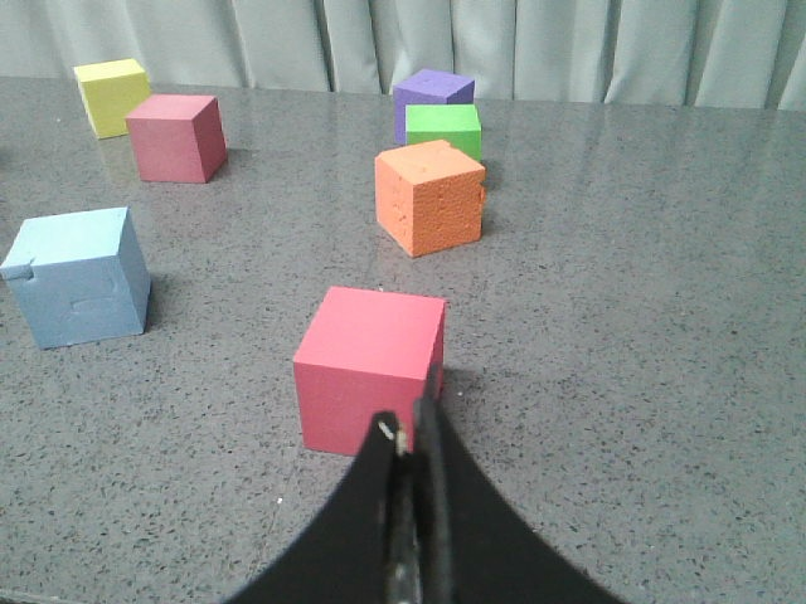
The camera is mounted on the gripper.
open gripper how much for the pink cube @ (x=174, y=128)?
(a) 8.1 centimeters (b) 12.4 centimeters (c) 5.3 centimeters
a
